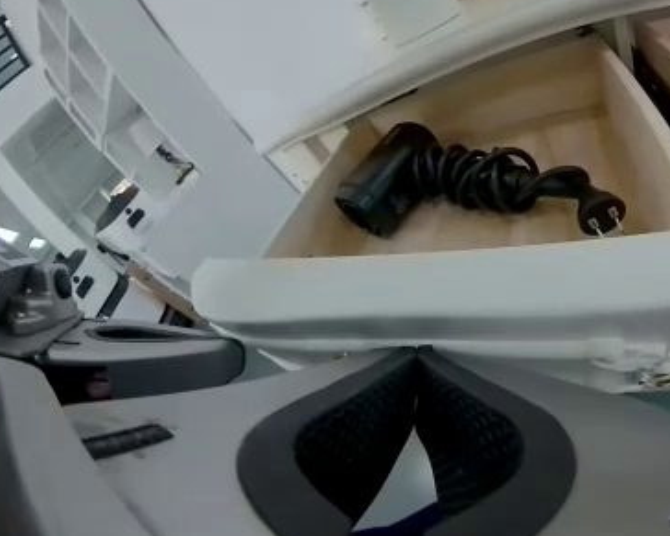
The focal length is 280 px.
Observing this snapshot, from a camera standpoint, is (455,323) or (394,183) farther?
(394,183)

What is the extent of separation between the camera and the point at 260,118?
97.5 centimetres

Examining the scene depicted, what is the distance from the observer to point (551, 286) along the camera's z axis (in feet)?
0.25

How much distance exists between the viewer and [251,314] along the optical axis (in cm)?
16.7

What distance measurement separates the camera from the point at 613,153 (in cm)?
13.9

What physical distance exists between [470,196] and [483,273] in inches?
5.36

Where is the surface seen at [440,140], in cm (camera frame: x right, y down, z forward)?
(12.6, -15.5, 29.8)

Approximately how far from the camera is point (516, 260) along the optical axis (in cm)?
8.7

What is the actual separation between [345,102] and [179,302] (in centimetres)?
223.4

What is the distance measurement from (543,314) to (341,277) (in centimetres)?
8.9

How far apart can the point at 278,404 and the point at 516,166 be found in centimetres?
21.0

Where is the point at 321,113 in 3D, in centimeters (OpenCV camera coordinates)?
(-2.2, -16.6, 27.8)

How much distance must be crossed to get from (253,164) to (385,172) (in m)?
1.02

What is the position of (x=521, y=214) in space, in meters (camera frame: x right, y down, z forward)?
(0.141, -0.037, 0.176)

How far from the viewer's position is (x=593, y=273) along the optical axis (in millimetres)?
66

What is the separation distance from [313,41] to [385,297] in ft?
2.53

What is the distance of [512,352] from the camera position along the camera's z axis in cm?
9.1

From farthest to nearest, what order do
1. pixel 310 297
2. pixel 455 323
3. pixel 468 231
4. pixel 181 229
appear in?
1. pixel 181 229
2. pixel 468 231
3. pixel 310 297
4. pixel 455 323

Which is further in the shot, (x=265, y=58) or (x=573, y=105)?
(x=265, y=58)

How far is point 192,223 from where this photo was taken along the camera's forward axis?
1033 millimetres

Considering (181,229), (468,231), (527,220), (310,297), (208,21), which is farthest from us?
(181,229)

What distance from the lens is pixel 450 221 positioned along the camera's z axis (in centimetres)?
23.0

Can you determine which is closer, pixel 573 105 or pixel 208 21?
pixel 573 105
